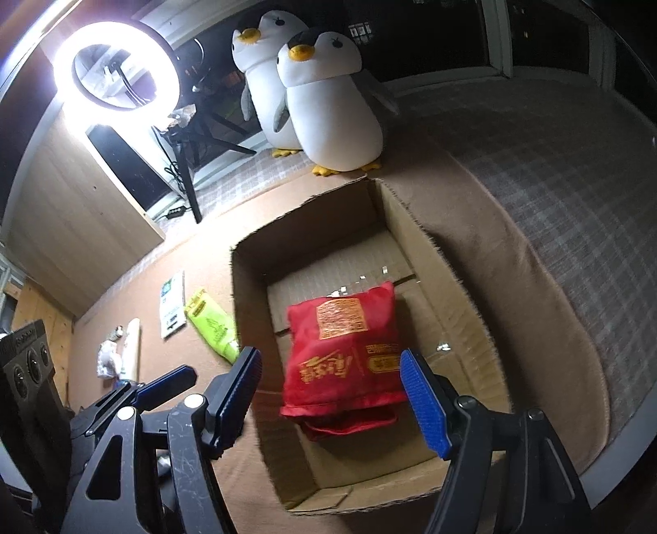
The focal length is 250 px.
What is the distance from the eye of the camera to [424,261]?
0.204m

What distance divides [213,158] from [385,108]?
1.391ft

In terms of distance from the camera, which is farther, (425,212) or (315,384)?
(425,212)

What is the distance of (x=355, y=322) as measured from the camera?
188 millimetres

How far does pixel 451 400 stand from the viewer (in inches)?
2.97

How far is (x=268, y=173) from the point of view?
0.422 metres

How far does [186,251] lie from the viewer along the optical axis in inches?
15.78

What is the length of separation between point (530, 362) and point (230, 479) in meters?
0.325

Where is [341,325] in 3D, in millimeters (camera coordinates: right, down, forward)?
(9, 31, 190)

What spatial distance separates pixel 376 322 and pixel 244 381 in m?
0.119

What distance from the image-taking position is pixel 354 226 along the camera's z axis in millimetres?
276

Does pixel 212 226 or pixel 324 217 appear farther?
pixel 212 226

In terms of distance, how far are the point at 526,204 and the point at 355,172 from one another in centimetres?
24.0

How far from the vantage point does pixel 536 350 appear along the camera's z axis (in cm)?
16.7

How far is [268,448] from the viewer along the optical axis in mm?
157

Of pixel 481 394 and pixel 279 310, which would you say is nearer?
pixel 481 394

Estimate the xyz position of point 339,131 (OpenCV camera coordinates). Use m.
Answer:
(0.012, -0.186, 0.267)

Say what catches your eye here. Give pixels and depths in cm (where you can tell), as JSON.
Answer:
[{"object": "ring light", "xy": [119, 68]}, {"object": "open cardboard box", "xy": [246, 311], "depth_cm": 22.9}, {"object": "red cloth pouch", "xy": [343, 353], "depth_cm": 17.8}, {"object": "white tube", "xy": [131, 349], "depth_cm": 31.8}]
